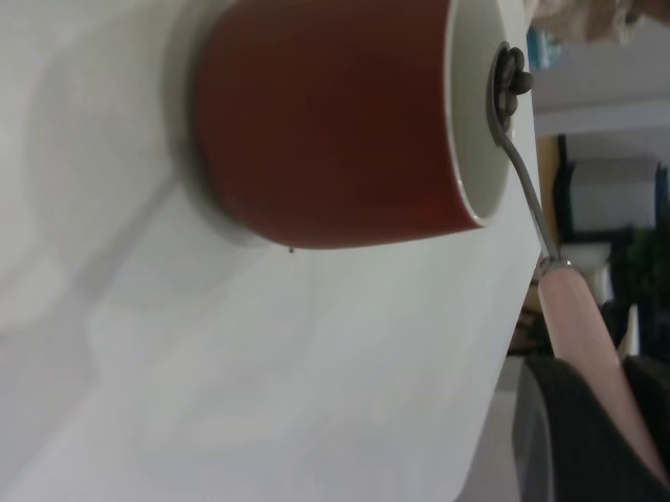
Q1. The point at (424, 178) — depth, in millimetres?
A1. Approx. 183 mm.

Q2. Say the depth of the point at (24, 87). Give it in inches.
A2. Approx. 6.5 in.

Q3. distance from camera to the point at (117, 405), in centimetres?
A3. Approx. 19.4 cm.

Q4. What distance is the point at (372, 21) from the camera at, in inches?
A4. Approx. 7.1 in.

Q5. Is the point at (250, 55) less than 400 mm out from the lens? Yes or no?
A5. Yes.

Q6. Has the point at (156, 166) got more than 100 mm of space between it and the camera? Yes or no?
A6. Yes.

